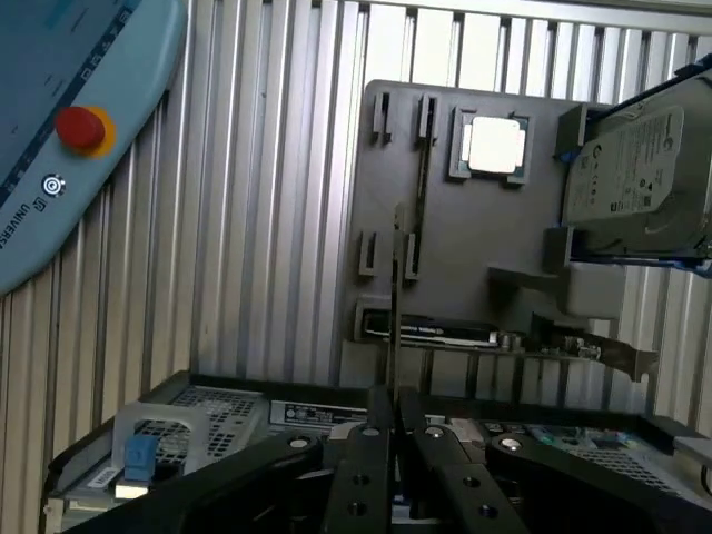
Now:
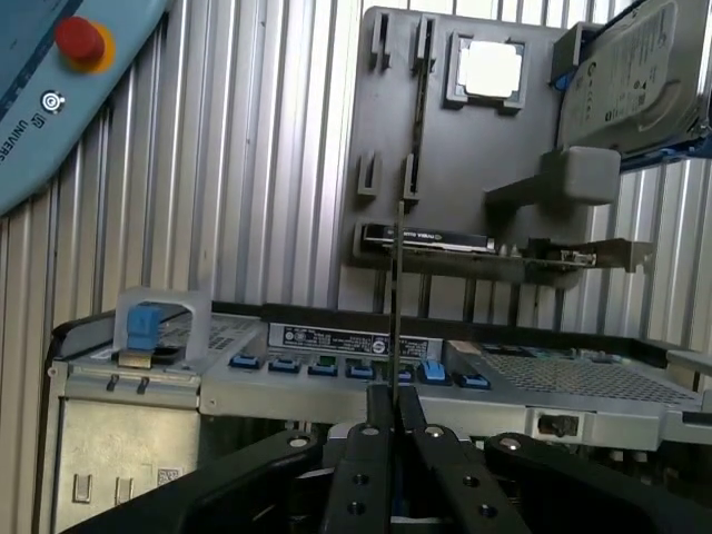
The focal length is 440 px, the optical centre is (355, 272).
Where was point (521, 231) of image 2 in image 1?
[524, 309]
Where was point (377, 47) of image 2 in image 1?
[378, 125]
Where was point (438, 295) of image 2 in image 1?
[441, 371]
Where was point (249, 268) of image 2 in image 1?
[250, 344]
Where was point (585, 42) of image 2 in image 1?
[590, 121]
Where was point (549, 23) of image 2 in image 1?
[553, 95]
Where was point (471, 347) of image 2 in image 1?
[473, 428]
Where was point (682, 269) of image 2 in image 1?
[690, 341]
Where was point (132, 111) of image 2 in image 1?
[133, 187]
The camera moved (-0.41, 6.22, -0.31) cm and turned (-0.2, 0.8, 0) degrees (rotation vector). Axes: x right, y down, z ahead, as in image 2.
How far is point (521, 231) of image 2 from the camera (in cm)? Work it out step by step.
In image 1: (524, 309)
Lens distortion: small
Corrected for the turn = (524, 309) rotated by (0.2, -0.8, 0) degrees = (517, 307)
Disparity in y = 307 − 231 = 76 px
Pixels from centre = 307 − 272 = 35 px
Depth = (focal length × move down − pixels from centre × move ahead) / disparity = (440 × 6.22 − 35 × (-0.31)) / 76 = (2736.8 − (-10.85)) / 76 = 2747.65 / 76 = 36.2 cm
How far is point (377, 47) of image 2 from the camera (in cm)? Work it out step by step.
In image 1: (378, 125)
Lens distortion: small
Corrected for the turn = (378, 125) rotated by (0.2, -0.8, 0) degrees = (372, 123)
Disparity in y = 123 − 47 = 76 px
Pixels from centre = 123 − 272 = -149 px
Depth = (focal length × move down − pixels from centre × move ahead) / disparity = (440 × 6.22 − (-149) × (-0.31)) / 76 = (2736.8 − 46.19) / 76 = 2690.61 / 76 = 35.4 cm
